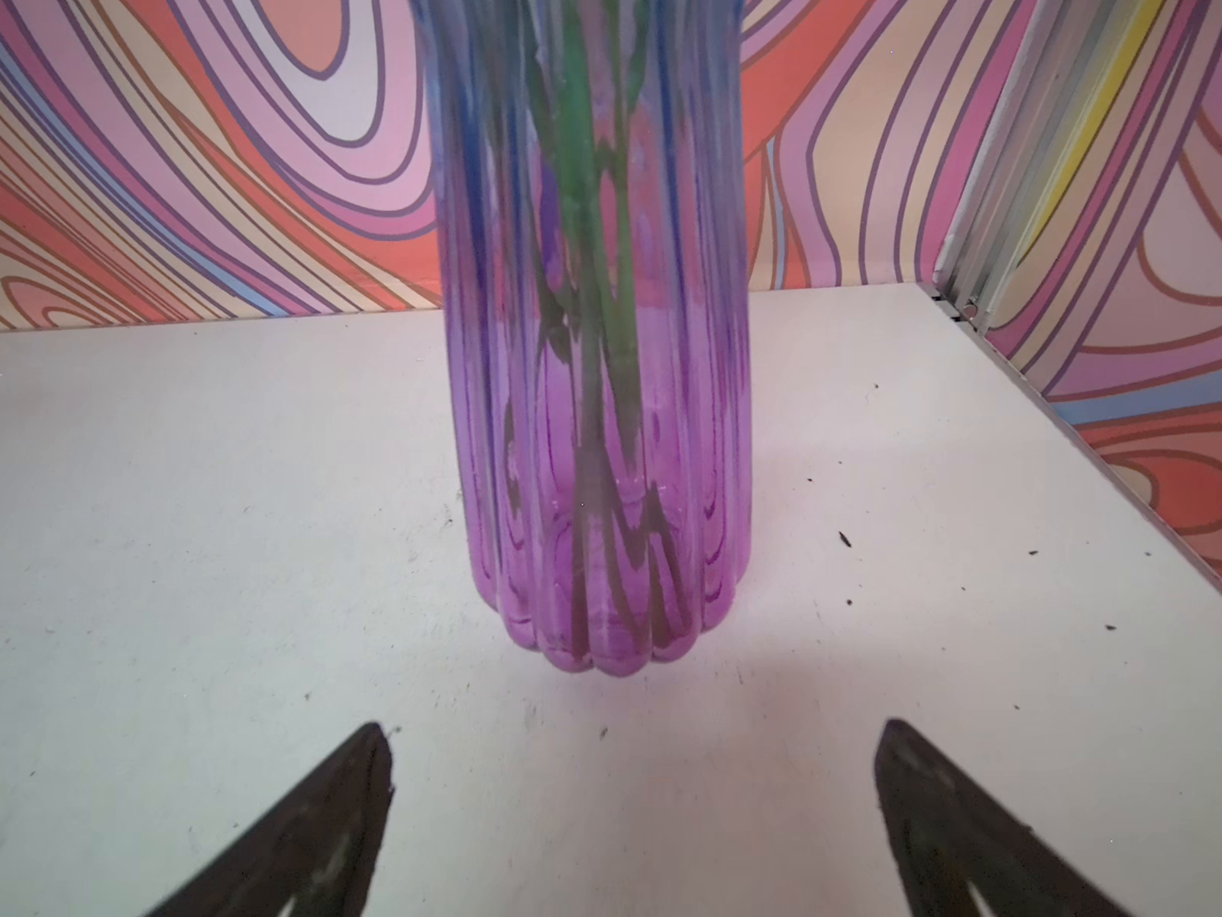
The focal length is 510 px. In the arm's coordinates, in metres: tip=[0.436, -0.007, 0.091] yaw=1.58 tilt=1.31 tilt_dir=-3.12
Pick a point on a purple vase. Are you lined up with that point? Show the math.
Purple vase: pixel (602, 444)
Going straight down, the gripper lands at: (626, 864)
Gap right in the picture: about -0.003 m
Gap up in the picture: about 0.063 m
Picture right, in the arm's axes = (cos(yaw), sin(yaw)) = (cos(1.58), sin(1.58)) = (-0.009, 1.000)
Picture up, in the arm's axes = (-sin(yaw), cos(yaw)) = (-1.000, -0.009)
Move = gap right * picture right + gap up * picture up = -0.003 * (-0.009, 1.000) + 0.063 * (-1.000, -0.009) = (-0.063, -0.004) m
New position = tip + move = (0.436, -0.007) + (-0.063, -0.004) = (0.373, -0.011) m
Length of the move = sqrt((-0.063)^2 + (-0.004)^2) = 0.063 m
Lined up (within 0.02 m)? 0.063 >= 0.02, so no
